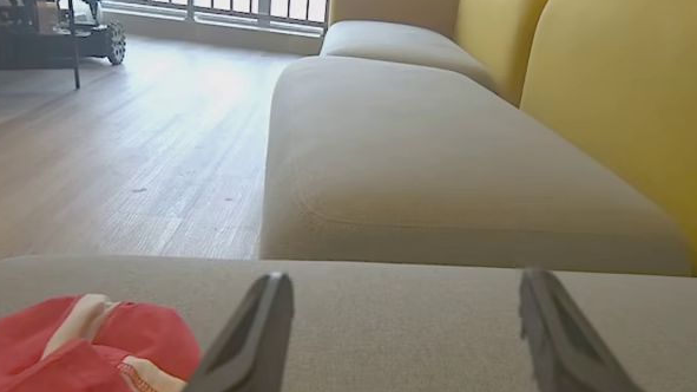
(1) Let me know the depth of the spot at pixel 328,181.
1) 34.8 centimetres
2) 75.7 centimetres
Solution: 2
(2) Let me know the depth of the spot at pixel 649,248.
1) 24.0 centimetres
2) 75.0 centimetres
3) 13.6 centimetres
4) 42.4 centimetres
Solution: 2
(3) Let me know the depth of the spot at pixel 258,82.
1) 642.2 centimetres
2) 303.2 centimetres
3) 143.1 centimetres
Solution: 2
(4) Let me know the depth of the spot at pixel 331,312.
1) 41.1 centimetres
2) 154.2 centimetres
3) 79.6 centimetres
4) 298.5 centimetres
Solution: 1
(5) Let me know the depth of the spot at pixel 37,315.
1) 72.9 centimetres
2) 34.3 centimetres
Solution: 2
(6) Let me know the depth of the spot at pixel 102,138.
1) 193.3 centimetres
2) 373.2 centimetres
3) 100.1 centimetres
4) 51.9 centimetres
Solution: 1
